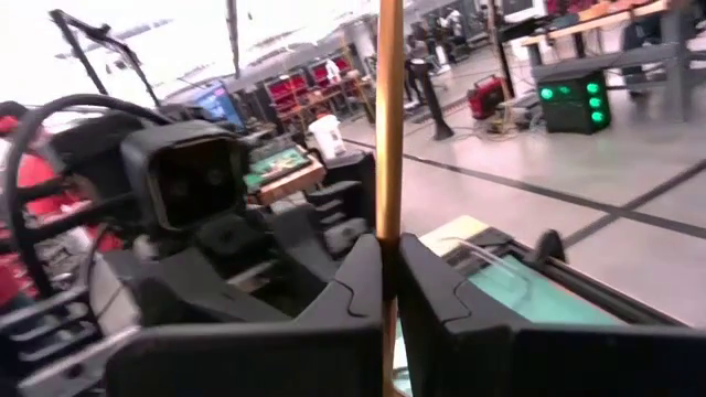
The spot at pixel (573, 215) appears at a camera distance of two hundred two centimetres.
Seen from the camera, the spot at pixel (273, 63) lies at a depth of four hundred eighty-eight centimetres.
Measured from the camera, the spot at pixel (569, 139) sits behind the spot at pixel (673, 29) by sixty-four centimetres.
